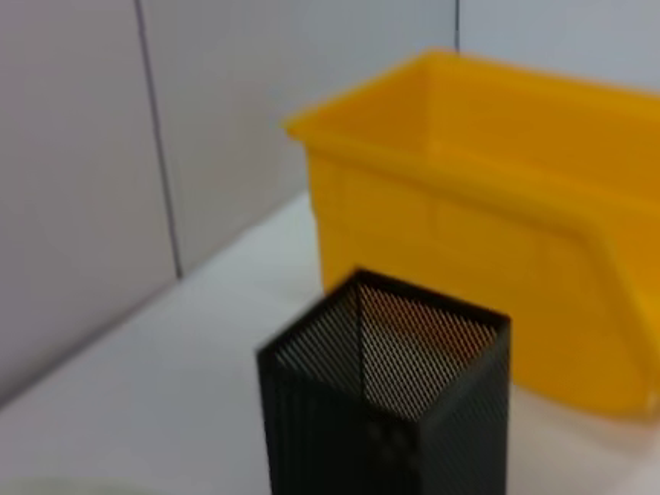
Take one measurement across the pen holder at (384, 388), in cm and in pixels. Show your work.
Real size ≈ 9.5 cm
Edge pixels: (265, 419), (507, 419)
Size in pixels = 507 - 265 = 242 px
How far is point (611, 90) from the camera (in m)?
0.523
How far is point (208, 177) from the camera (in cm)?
60.6
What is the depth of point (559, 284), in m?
0.434
